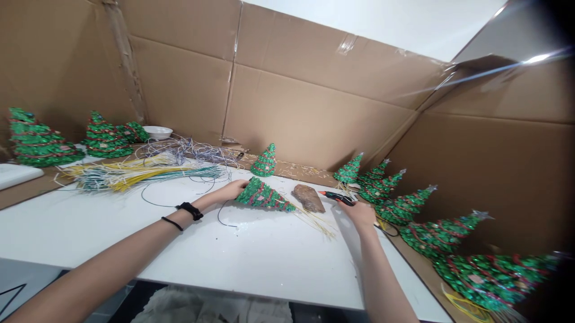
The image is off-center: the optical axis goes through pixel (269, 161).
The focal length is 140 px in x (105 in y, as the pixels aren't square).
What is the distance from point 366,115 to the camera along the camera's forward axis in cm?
58.8

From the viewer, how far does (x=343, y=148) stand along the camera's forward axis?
2.274ft

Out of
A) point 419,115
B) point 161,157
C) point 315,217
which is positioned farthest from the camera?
point 419,115

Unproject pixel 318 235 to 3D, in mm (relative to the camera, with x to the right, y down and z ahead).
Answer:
(125, 251, 365)

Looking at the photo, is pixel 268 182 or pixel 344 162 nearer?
pixel 268 182

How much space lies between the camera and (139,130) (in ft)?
1.713

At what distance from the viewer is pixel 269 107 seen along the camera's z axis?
58.7 cm

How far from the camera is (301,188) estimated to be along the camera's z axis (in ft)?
1.759

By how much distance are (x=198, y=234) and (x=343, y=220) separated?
40.8 cm

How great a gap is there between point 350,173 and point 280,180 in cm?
34.9

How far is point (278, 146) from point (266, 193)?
1.321 feet

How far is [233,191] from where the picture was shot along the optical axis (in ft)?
1.141

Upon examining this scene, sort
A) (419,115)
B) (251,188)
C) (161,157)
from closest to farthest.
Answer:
1. (251,188)
2. (161,157)
3. (419,115)

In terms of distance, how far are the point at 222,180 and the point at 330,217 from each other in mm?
379

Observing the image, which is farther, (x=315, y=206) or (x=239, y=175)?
(x=239, y=175)

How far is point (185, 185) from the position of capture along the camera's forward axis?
1.378ft

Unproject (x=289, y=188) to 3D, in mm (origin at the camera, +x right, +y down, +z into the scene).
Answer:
(73, 131, 529)

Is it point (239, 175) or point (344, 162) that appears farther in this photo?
point (344, 162)

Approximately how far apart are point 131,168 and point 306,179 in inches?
23.42

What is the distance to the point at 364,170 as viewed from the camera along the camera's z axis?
29.39 inches

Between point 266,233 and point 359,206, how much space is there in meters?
0.271

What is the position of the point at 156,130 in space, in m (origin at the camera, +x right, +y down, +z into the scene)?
(-0.482, -0.176, 0.604)

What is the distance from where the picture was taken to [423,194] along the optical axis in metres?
0.440
